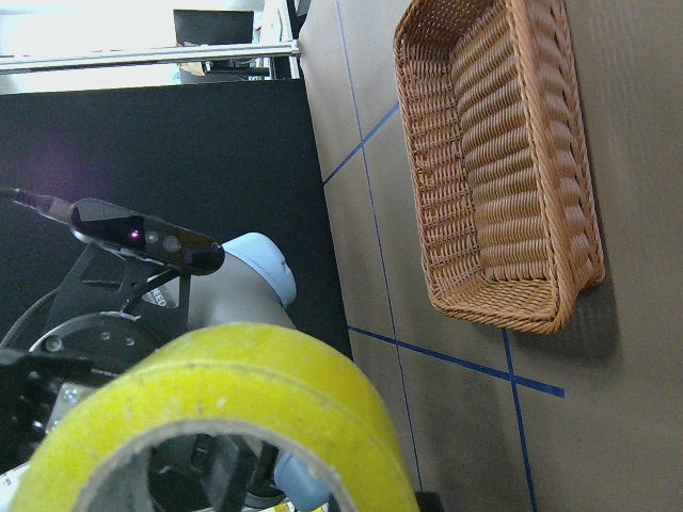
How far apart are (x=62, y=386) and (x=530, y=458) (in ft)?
1.68

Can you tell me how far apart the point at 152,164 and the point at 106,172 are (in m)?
0.11

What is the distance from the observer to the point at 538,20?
38.6 centimetres

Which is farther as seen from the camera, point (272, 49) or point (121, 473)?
point (272, 49)

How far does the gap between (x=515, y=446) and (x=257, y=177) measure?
3.193 ft

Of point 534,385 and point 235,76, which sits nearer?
point 534,385

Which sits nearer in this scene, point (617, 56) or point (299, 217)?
point (617, 56)

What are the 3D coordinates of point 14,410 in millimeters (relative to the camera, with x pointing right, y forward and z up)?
(-154, 231, -73)

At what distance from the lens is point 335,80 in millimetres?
1082

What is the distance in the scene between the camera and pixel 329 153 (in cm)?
125.0

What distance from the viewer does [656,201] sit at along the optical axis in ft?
1.16

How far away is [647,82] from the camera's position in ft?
1.13

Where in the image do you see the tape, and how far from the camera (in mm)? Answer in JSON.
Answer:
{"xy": [236, 406], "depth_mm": 106}

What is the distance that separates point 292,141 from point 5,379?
120.6 centimetres

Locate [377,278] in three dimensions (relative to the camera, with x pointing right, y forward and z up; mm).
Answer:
(71, 1020, -51)

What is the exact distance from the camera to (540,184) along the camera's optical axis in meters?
0.38

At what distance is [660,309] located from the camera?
36.5cm

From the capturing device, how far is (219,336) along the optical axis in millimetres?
124
